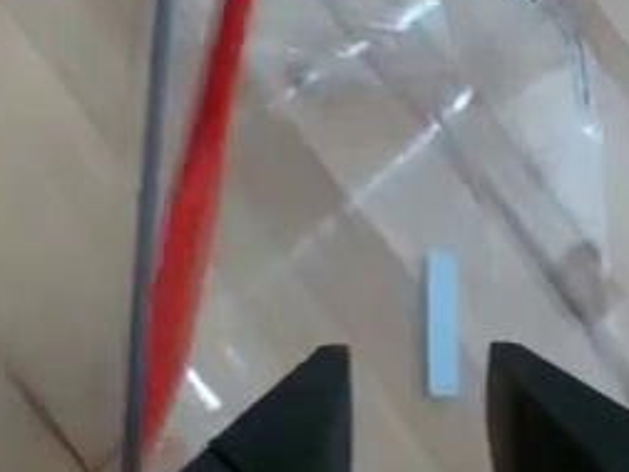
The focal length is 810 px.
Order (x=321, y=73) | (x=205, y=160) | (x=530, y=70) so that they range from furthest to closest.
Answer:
(x=530, y=70) > (x=321, y=73) > (x=205, y=160)

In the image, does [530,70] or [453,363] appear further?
[530,70]

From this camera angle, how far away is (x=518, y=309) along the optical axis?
0.755ft

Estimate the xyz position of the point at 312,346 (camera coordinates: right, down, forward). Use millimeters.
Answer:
(0, 28, 203)

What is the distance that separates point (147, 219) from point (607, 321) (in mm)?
140

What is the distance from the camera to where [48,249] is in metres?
0.185

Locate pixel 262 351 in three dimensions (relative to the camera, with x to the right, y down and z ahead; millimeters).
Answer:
(-12, 28, 197)

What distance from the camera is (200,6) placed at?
8.59 inches

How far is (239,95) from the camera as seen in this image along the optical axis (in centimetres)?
21.5

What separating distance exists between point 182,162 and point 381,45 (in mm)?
73

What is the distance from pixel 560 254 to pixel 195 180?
0.370 feet

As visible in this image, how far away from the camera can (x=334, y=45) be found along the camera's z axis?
9.12 inches

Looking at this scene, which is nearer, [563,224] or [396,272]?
[396,272]

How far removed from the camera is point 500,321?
8.91 inches

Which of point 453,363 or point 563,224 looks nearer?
point 453,363

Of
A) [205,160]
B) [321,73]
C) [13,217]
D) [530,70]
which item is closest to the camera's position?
[13,217]

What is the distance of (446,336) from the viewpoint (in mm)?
218

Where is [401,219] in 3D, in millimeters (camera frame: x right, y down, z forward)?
(24, -4, 223)

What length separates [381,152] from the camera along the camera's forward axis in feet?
0.746

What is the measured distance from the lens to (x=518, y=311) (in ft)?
0.754

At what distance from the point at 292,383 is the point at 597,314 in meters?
0.174

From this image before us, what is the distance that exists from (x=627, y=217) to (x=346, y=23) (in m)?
0.110

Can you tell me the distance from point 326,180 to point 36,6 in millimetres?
83
